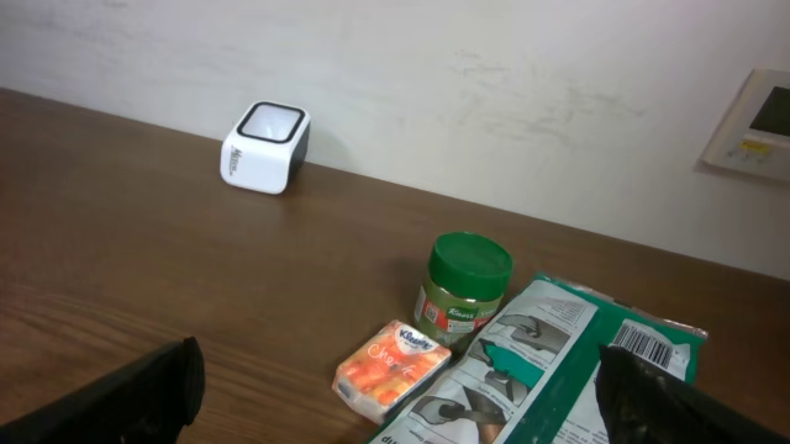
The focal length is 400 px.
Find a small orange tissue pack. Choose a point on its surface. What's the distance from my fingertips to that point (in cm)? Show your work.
Where the fingertips would meet: at (390, 367), depth ≈ 9.5 cm
Small orange tissue pack: at (393, 363), depth ≈ 28.7 cm
Forward = object depth − fingertip depth = 28.7 − 9.5 = 19.2 cm
Right of the fingertips ≈ 0.1 cm
Down from the fingertips ≈ 6.7 cm
Distance = √(forward² + right² + down²) = √(19.2² + 0.1² + 6.7²) = 20.3 cm
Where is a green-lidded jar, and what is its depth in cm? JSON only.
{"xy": [468, 290], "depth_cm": 30.4}
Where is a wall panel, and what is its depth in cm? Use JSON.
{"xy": [753, 123], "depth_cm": 51.2}
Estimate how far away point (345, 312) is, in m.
0.360
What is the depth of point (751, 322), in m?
0.476
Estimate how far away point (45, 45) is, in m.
0.640
